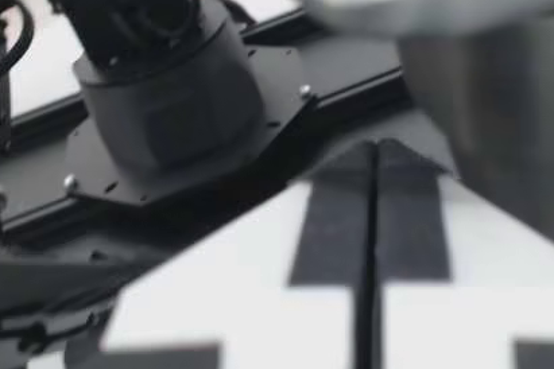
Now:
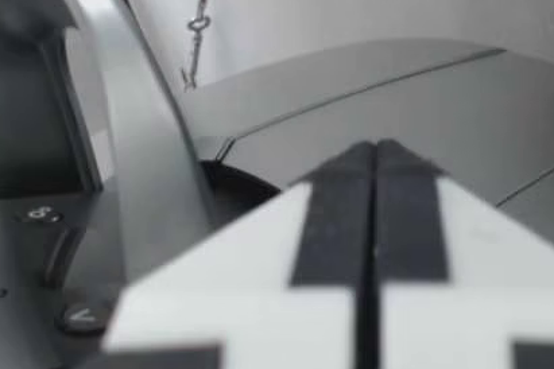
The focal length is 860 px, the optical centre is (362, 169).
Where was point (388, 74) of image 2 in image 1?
out of view
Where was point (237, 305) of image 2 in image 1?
on the gripper
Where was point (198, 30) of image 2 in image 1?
out of view
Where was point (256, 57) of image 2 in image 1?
out of view
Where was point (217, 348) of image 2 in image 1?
on the gripper
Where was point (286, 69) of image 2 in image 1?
out of view
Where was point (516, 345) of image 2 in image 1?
on the gripper
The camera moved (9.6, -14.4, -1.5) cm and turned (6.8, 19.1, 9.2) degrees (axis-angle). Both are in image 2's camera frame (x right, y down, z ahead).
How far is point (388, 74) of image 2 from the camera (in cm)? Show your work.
In image 1: out of view, so can't triangulate
Estimated depth ≈ 27.6 cm
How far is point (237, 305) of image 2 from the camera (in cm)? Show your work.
In image 1: it moves with the camera, so can't triangulate
Estimated depth ≈ 7.1 cm
